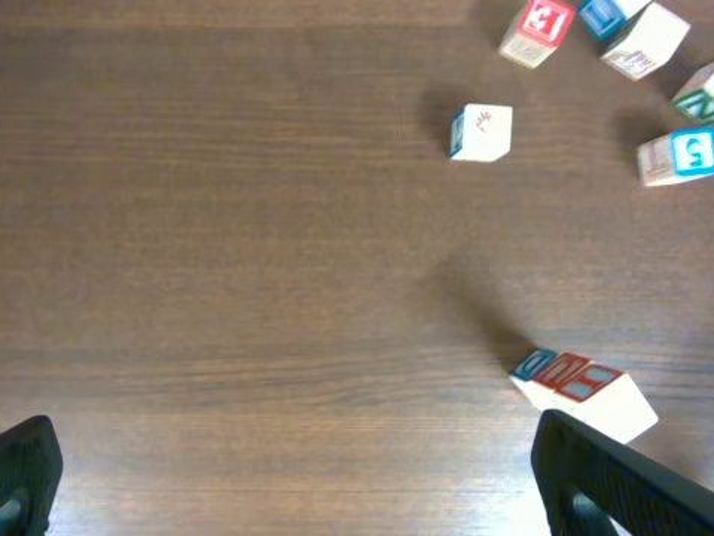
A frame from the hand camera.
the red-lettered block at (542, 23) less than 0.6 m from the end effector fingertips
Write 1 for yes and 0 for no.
1
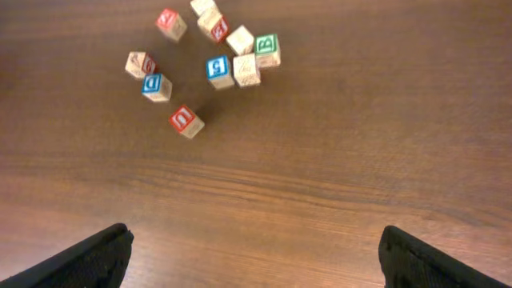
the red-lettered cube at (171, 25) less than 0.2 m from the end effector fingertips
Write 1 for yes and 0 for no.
0
